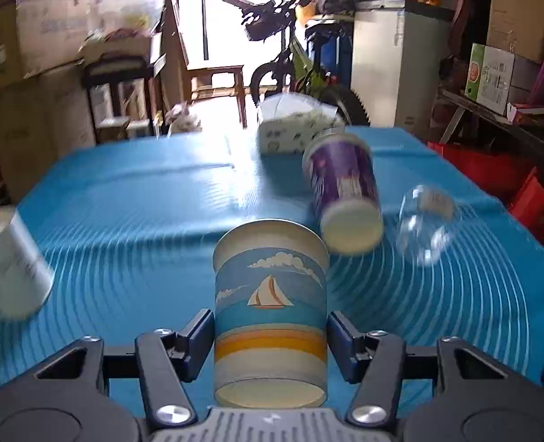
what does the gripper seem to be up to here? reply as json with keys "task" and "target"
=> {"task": "grasping or placing a cup", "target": "cup with a sailboat picture"}
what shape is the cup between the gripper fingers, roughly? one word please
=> cylindrical
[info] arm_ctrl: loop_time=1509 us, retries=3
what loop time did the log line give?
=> 1509 us
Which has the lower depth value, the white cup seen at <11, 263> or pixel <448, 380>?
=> Pixel <448, 380>
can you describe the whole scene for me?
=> a black two-fingered gripper is around a cup with a sailboat design on a blue, striped-looking surface. a purple and white cup, a clear cup-like object and some other pale items sit around it. in the blurry background there are wooden chairs or stools, a bike and some boxes.
